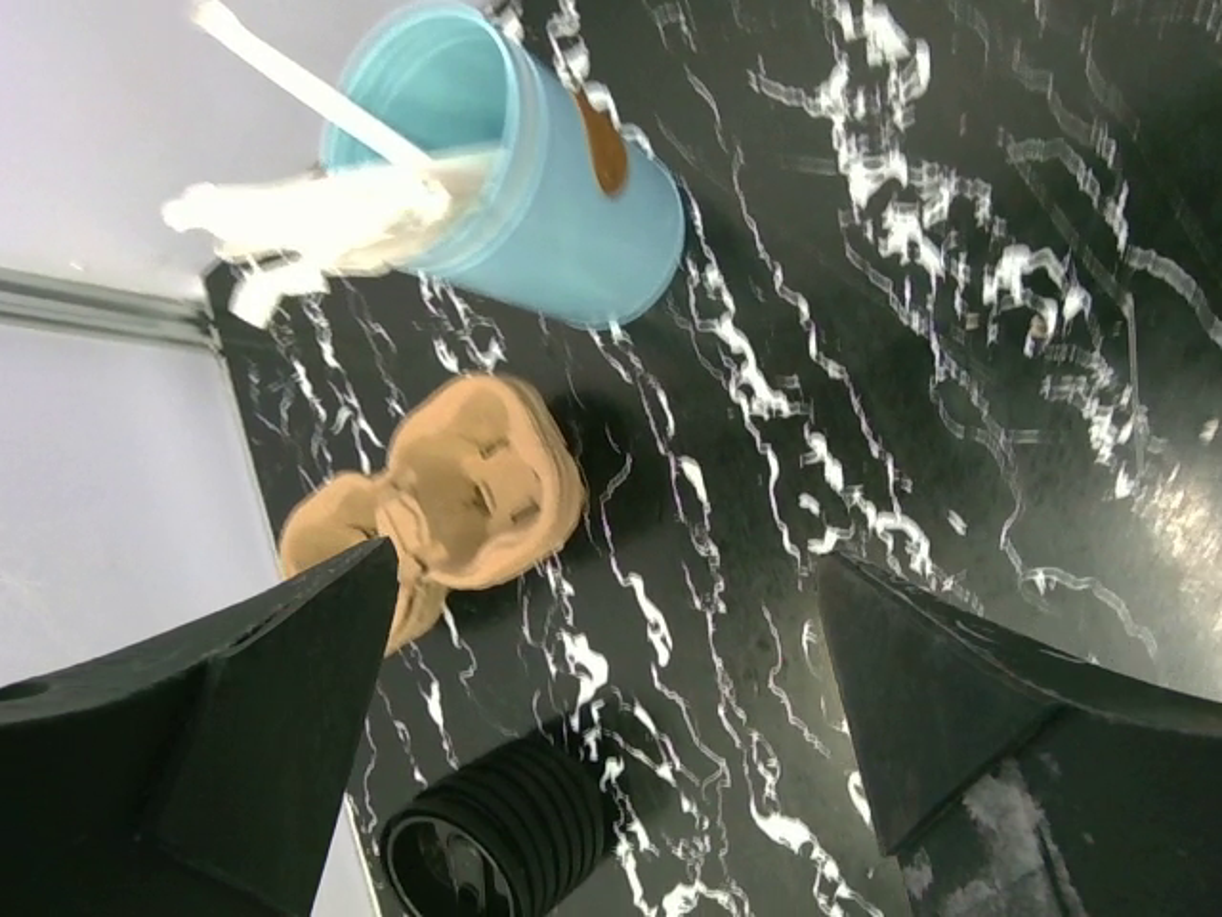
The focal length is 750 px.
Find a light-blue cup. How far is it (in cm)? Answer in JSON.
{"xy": [516, 191], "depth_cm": 29.3}
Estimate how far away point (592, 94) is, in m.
0.444
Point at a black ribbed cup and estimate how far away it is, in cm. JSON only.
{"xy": [497, 841], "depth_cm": 35.9}
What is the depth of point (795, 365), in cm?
38.4
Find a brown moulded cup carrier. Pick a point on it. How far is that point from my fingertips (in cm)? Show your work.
Where the fingertips would meet: at (604, 562), depth ≈ 14.9 cm
Brown moulded cup carrier: at (459, 488), depth ≈ 44.5 cm
Forward = object depth - fingertip depth = 44.5 - 14.9 = 29.6 cm
Right of the fingertips ≈ -9.0 cm
Down from the fingertips ≈ -0.6 cm
Straight-line distance = sqrt(forward^2 + right^2 + down^2) = sqrt(29.6^2 + (-9.0)^2 + (-0.6)^2) = 30.9 cm
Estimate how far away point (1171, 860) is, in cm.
5.9
